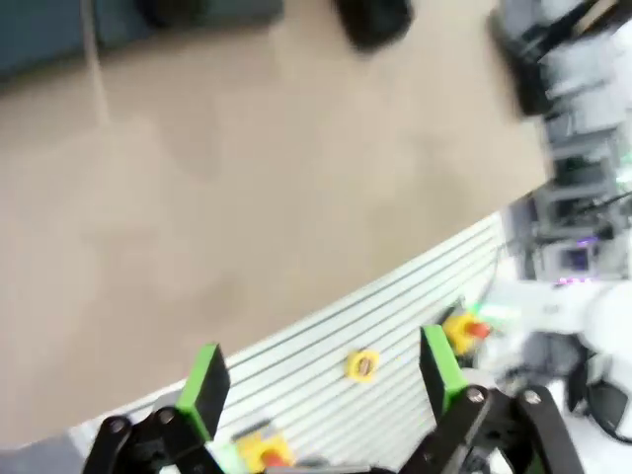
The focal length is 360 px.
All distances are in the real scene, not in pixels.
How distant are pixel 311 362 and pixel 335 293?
207 mm

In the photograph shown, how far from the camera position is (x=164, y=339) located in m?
0.362

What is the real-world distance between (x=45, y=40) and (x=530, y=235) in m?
2.841

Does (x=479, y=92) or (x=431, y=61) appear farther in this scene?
(x=479, y=92)

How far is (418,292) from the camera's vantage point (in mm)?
736

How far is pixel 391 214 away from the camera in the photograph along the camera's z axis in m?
0.516

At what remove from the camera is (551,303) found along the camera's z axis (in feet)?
2.185

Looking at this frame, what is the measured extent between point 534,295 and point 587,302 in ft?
0.481

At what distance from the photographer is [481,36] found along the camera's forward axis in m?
0.647

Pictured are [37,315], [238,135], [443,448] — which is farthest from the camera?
[238,135]

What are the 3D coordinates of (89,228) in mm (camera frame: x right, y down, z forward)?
(-237, -15, 324)

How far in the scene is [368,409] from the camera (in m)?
0.679

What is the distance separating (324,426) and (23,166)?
2.095 ft

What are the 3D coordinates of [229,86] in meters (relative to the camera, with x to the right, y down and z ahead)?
(-0.104, -0.188, 0.396)

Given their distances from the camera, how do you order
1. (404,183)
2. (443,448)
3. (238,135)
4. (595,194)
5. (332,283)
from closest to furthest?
1. (443,448)
2. (238,135)
3. (332,283)
4. (404,183)
5. (595,194)

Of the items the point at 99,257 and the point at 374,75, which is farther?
the point at 374,75

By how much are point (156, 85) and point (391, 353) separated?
632 millimetres

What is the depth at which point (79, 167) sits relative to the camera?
31.7cm

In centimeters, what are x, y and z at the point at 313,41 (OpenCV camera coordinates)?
(-0.4, -28.1, 44.8)

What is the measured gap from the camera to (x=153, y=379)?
13.89 inches

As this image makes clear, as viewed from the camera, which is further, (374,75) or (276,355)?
(276,355)

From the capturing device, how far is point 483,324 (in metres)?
0.697

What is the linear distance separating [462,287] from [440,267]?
0.096 meters
